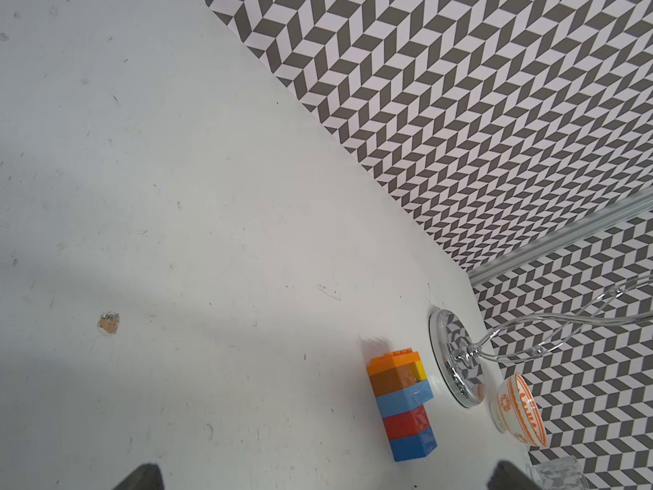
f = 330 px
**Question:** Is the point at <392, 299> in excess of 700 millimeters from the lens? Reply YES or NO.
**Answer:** NO

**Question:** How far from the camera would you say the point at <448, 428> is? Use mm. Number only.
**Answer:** 422

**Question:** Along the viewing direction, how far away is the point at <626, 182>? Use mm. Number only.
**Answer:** 754

